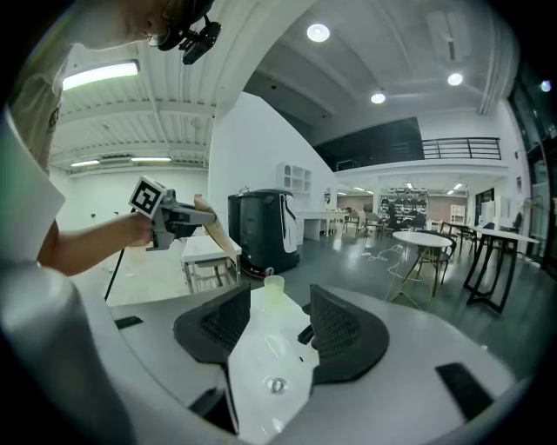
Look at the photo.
How far would I have to move to get from the surface at column 267, row 297 to the surface at column 339, row 174 in a straight line?
The distance is about 7.15 meters.
Which sits further from the lens, the surface at column 385, row 202 or the surface at column 339, row 174?
The surface at column 339, row 174 is more distant.
Quick one: depth of the surface at column 382, row 215?
I'd estimate 4.87 meters.
Measure how much further back the surface at column 264, row 232 is relative to the surface at column 267, row 297.
It's 1.02 meters deeper.
Depth estimate for the surface at column 267, row 225, please.
That's 1.52 meters.
If I'm looking through this camera, how far away is the surface at column 249, row 250?
The surface at column 249, row 250 sits about 1.58 meters away.
Estimate the true distance between the surface at column 249, row 250 and the surface at column 382, row 215.
I'd say 5.81 meters.
